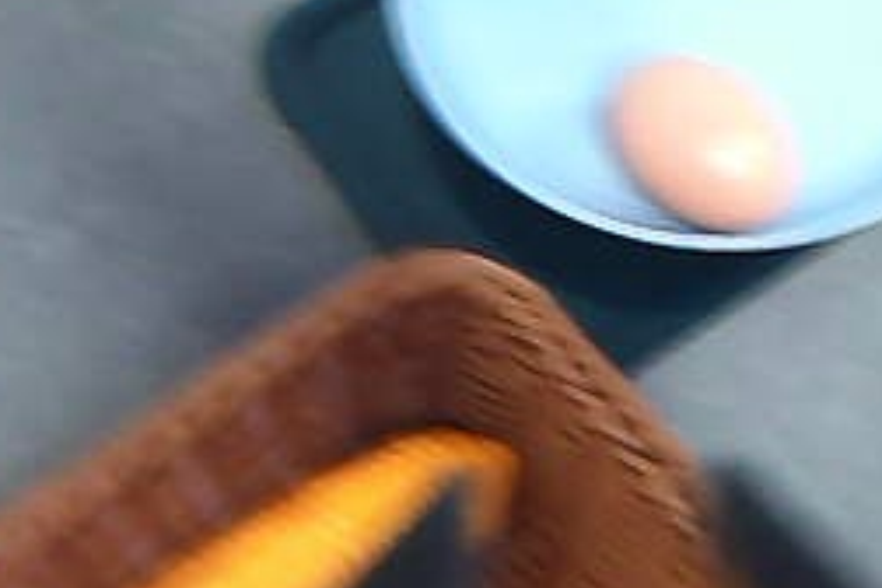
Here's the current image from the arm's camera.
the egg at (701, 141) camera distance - 456 millimetres
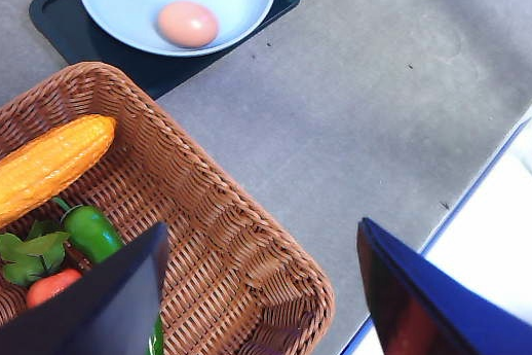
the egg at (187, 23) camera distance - 472 millimetres
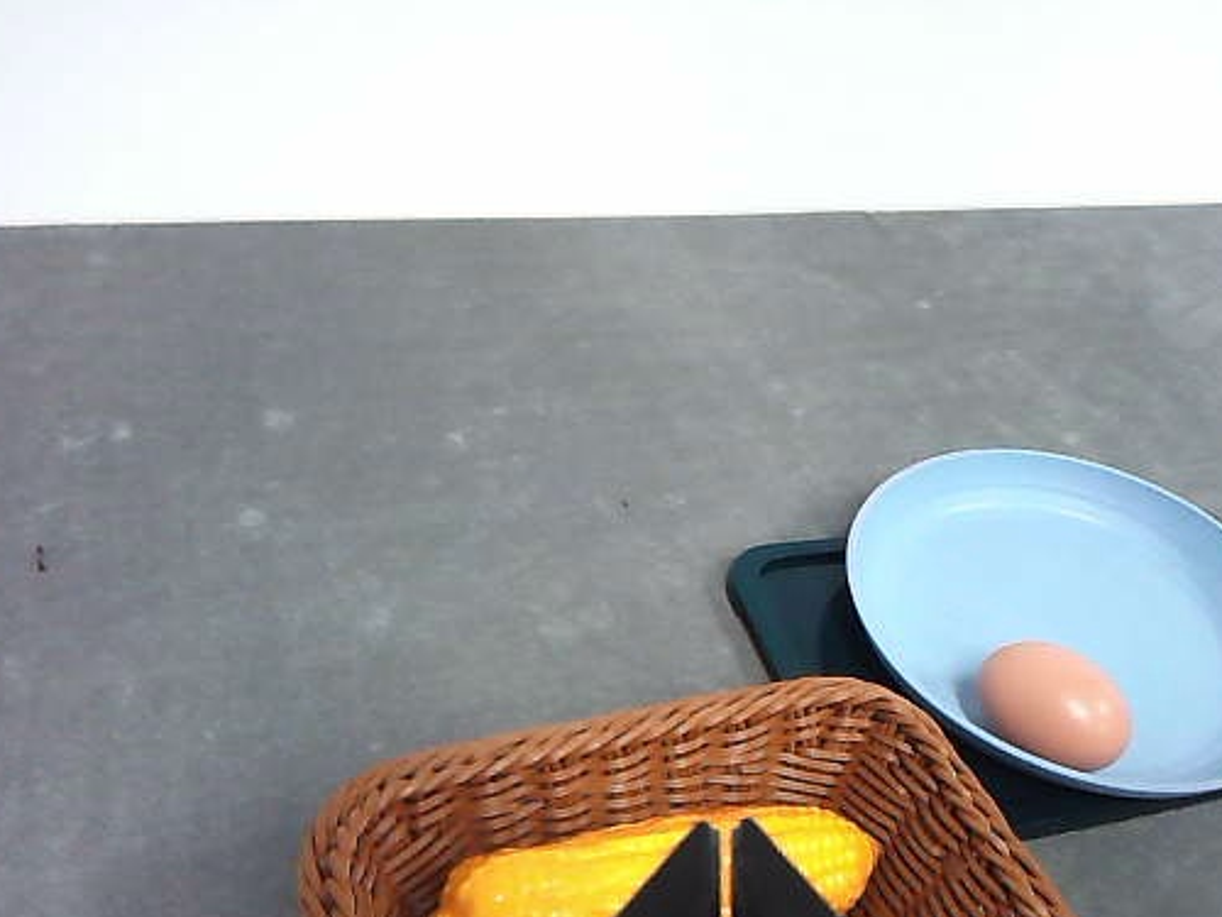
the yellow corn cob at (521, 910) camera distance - 293 millimetres
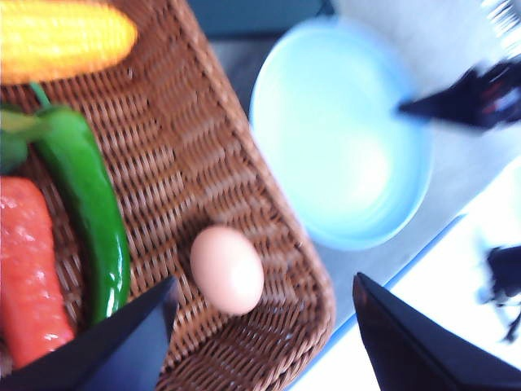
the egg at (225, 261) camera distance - 229 millimetres
